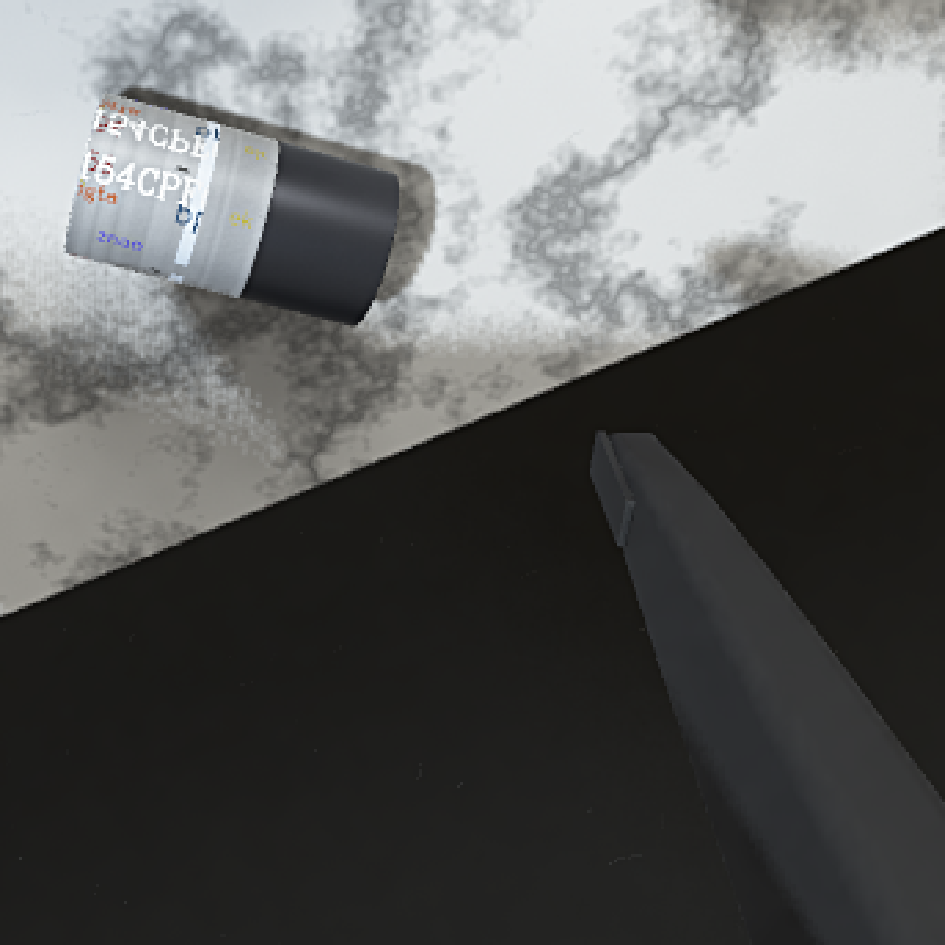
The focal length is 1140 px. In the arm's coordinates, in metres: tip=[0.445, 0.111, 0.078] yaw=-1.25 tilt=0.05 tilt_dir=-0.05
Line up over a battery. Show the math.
Battery: at (232, 213)
Spot straight below the gripper: (215, 198)
Offset right in the image ≈ 0.003 m
Offset up in the image ≈ -0.002 m
Image right, in the arm's axes = (cos(yaw), sin(yaw)) = (cos(-1.25), sin(-1.25)) = (0.315, -0.949)
Image up, in the arm's axes = (-sin(yaw), cos(yaw)) = (0.949, 0.315)
Move = offset right * image right + offset up * image up = 0.003 * (0.315, -0.949) + (-0.002) * (0.949, 0.315) = (-0.001, -0.003) m
New position = tip + move = (0.445, 0.111) + (-0.001, -0.003) = (0.444, 0.108) m
Length of the move = sqrt((-0.001)^2 + (-0.003)^2) = 0.003 m
Lined up before the move (within 0.02 m)? 0.003 < 0.02, so yes
